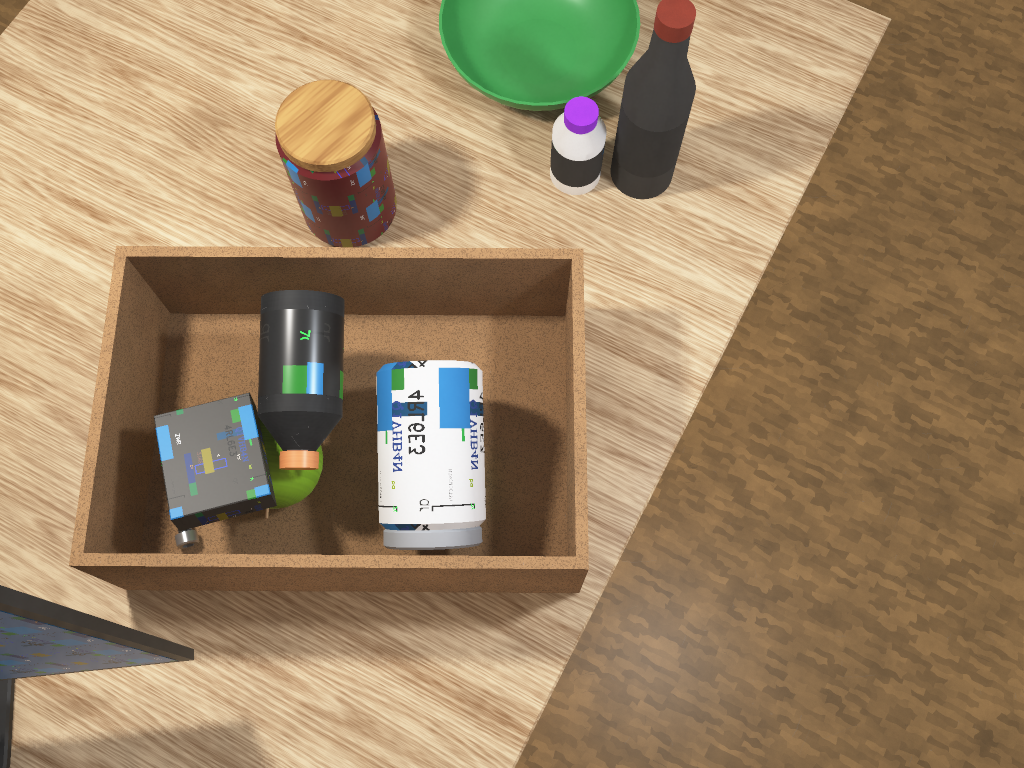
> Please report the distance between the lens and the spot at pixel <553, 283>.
89.3 cm.
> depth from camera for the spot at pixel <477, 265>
86.1 cm.
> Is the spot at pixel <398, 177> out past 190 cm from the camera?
Nope.
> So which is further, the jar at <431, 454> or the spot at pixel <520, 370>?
The spot at pixel <520, 370>.
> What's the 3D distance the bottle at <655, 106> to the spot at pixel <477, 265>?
19.7 cm.
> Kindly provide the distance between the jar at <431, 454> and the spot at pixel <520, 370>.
17.3 cm.
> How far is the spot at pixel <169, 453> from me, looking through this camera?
79.5 cm.
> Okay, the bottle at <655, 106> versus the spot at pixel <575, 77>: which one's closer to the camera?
The bottle at <655, 106>.
